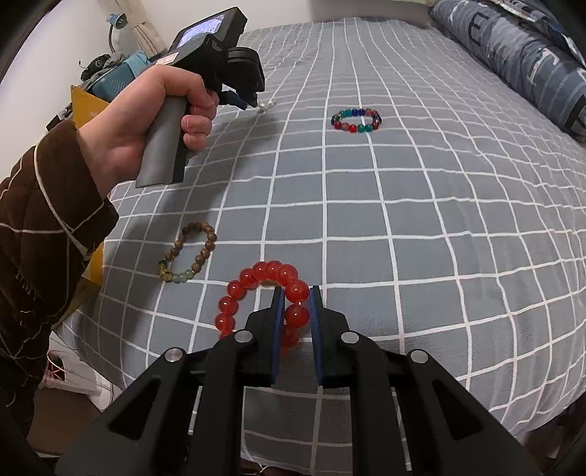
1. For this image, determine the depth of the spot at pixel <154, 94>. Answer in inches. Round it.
roughly 5 in
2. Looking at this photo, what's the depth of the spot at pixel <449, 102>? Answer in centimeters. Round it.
roughly 26 cm
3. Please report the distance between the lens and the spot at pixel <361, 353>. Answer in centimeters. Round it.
roughly 7 cm
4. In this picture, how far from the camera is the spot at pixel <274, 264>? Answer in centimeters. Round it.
roughly 16 cm
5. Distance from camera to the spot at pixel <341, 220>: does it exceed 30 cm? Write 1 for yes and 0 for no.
0
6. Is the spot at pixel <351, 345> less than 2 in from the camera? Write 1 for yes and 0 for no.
0
